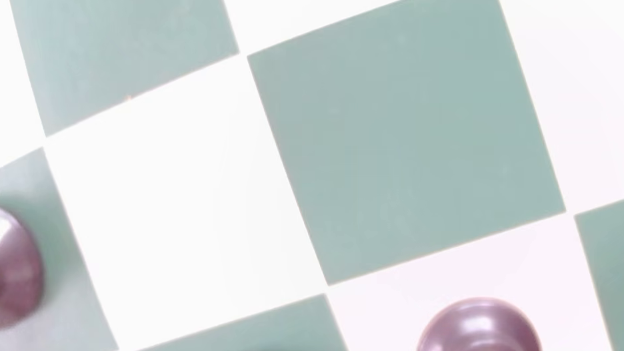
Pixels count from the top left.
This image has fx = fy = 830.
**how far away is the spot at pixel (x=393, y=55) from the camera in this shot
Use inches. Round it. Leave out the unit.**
5

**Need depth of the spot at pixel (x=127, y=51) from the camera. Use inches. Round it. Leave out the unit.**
5

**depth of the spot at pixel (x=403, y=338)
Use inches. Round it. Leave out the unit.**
5

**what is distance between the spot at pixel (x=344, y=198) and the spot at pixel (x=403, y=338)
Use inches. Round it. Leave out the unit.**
1

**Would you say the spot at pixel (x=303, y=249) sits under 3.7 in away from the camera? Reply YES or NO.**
NO

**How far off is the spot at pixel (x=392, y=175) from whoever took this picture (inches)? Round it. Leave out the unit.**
5

